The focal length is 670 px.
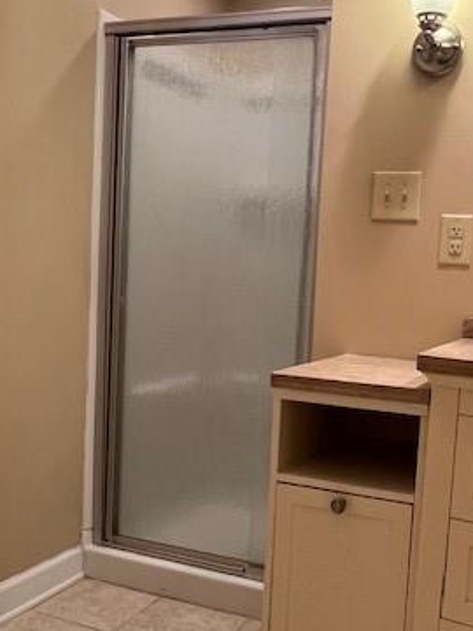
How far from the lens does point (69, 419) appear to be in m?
2.22

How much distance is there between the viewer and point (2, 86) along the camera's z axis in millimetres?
1895

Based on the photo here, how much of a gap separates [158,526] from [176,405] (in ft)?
1.36

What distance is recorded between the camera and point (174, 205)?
2.19m

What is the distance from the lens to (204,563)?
2152mm

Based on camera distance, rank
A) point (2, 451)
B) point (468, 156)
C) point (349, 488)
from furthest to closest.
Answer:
point (2, 451), point (468, 156), point (349, 488)

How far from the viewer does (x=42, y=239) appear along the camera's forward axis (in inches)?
81.5

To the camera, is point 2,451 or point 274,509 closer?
point 274,509

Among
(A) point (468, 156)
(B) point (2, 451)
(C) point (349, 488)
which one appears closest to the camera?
(C) point (349, 488)

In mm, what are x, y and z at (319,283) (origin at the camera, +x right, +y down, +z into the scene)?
(233, -89, 1850)

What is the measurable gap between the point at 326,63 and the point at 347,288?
642 millimetres

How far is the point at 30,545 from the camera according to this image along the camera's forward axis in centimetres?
208

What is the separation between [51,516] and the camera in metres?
2.16

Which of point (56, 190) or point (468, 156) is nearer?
point (468, 156)

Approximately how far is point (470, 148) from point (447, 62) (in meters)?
0.22

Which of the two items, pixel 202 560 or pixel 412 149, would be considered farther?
pixel 202 560

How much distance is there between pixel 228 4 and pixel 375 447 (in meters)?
2.09

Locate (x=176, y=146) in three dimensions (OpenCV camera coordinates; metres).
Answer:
(-0.19, -0.54, 2.18)

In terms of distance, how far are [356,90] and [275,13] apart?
377mm

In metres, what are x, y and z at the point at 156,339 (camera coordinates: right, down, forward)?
(-0.26, 0.08, 2.23)

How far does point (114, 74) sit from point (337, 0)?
792 mm

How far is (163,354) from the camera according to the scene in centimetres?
222

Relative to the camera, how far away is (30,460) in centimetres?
207
